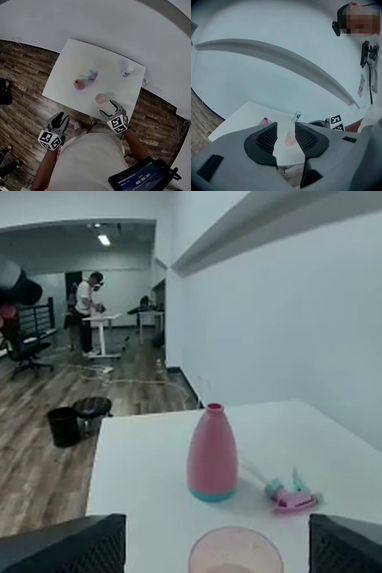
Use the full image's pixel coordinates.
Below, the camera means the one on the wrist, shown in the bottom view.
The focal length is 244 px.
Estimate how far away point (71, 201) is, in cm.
235.1
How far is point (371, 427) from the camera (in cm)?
55.5
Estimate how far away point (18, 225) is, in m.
2.25
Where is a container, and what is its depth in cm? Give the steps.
Location: (211, 453)
Endpoints: (189, 452), (236, 452)
Size in pixels = 236 − 189 = 47 px
True size ≈ 6.9 cm
Depth = focal length × true size ÷ size in pixels = 244 × 6.9 ÷ 47 = 35.8 cm
